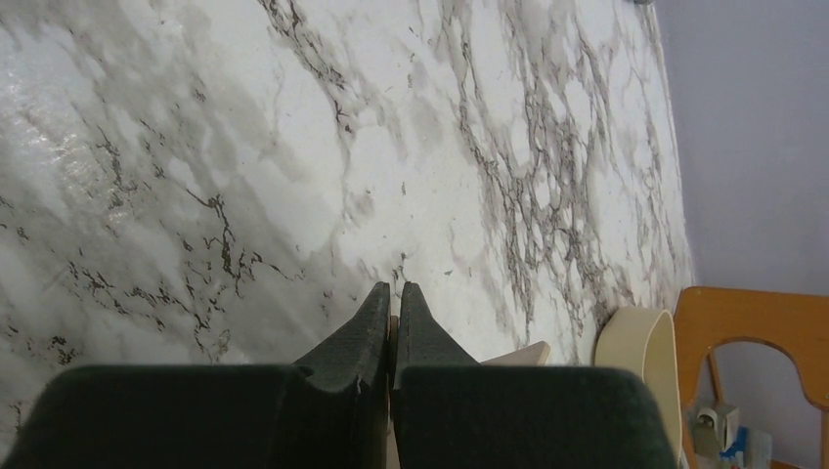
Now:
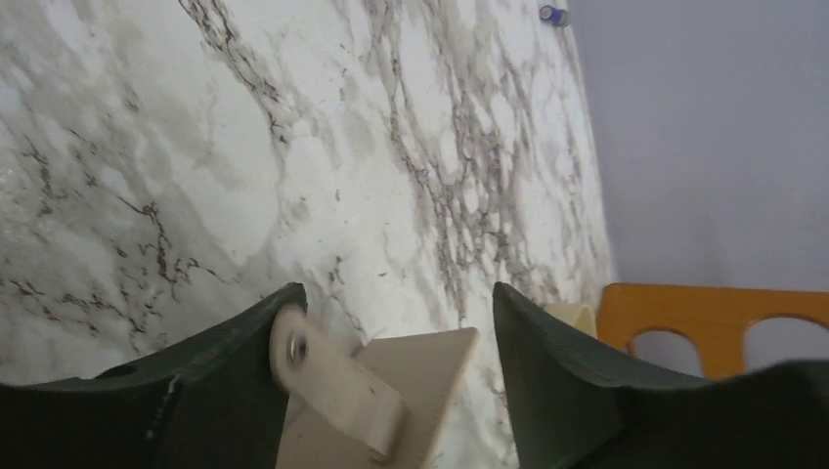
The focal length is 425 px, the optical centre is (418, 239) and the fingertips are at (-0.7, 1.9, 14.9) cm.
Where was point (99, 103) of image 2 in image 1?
[167, 92]
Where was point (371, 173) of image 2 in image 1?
[439, 165]
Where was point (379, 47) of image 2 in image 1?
[449, 30]
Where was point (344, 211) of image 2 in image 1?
[410, 205]
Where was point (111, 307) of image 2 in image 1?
[177, 302]
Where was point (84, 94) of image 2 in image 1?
[154, 83]
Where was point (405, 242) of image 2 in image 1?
[472, 239]
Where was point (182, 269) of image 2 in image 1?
[246, 264]
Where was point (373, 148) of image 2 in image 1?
[442, 138]
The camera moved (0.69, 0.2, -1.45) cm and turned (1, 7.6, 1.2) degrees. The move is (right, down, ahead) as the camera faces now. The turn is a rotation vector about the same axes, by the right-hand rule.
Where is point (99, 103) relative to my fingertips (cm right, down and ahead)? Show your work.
Match in image 1: (167, 92)
Lens distortion: small, but the shift is too small to rely on once the turn is undone
Estimated depth: about 13.8 cm
Right of the camera: about -10.5 cm
Down from the camera: about -4.5 cm
From the fingertips = (right, down, depth) - fingertips = (-10.5, -4.5, 13.8) - (-0.7, 1.9, 14.9) = (-9.8, -6.4, -1.1) cm
Would closing now pinch that exact spot? no
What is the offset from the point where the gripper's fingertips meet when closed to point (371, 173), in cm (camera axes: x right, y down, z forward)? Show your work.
Match in image 1: (439, 165)
Lens distortion: small
Without the rotation = (439, 165) rotated by (-1, -7.6, -1.2) degrees = (381, 173)
Shift in x = 381 - 371 = 10 px
Pixels from centre = 381 - 418 = -37 px
Depth = (focal length * move right - pixels from centre * move ahead) / shift = (425 * 0.69 - (-37) * (-1.45)) / 10 = (293.25 - 53.65) / 10 = 239.6 / 10 = 24.0 cm
Right of the camera = (x - centre x) * depth / focal length = (371 - 418) * 24.0 / 425 = -2.7 cm
Down from the camera = (y - centre y) * depth / focal length = (173 - 239) * 24.0 / 425 = -3.7 cm
From the fingertips = (right, down, depth) - fingertips = (-2.7, -3.7, 24.0) - (-0.7, 1.9, 14.9) = (-2.0, -5.6, 9.1) cm
Would closing now pinch that exact spot? no
